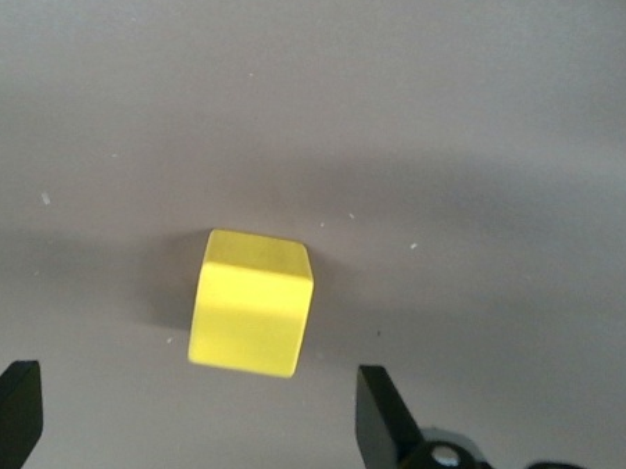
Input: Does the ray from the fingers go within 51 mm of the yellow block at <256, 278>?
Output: yes
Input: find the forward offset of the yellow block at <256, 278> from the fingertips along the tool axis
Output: 73 mm
